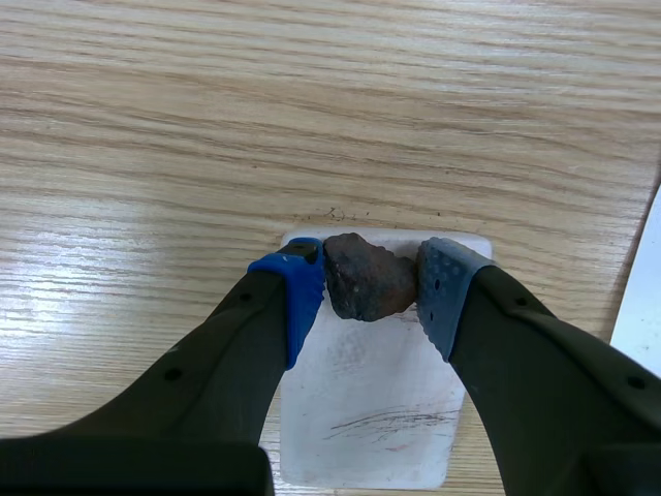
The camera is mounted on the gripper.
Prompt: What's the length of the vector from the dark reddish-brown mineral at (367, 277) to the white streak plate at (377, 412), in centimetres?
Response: About 5.0 centimetres, straight-line.

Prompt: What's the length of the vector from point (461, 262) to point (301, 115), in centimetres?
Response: About 5.9 centimetres, straight-line.

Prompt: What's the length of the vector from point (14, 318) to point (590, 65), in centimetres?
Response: About 18.9 centimetres, straight-line.

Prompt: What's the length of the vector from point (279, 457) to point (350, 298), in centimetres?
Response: About 7.0 centimetres, straight-line.

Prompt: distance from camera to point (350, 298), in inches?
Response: It's roughly 5.0 inches from the lens.

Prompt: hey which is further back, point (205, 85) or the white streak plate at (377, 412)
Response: The white streak plate at (377, 412), by depth.

